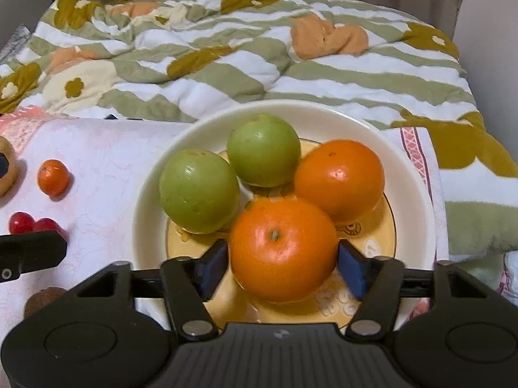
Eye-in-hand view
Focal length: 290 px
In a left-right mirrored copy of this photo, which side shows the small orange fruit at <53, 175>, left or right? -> Right.
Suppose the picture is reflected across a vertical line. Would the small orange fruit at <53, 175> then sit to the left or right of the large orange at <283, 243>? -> Right.
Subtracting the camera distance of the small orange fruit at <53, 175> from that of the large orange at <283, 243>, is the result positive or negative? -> Negative.
